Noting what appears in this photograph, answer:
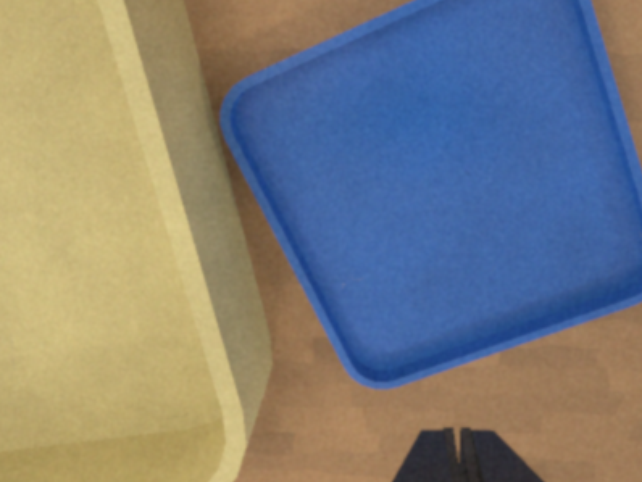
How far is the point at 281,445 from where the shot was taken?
9.55 inches

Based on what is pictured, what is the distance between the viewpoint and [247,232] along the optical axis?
0.689 feet

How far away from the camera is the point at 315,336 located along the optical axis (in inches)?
8.75

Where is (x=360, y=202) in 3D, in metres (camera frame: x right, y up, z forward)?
(0.013, 0.013, 0.198)

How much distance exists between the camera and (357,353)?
8.65 inches

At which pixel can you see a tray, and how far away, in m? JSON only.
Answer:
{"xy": [454, 173], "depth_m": 0.191}

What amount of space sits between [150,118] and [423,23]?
8.3cm

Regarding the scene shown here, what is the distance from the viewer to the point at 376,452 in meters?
0.239

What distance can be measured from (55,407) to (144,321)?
55 mm

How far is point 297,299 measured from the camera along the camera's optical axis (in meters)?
0.217

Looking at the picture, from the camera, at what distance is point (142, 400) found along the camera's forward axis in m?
0.237

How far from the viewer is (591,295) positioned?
7.93 inches

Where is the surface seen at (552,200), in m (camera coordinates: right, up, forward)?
(0.075, 0.013, 0.190)
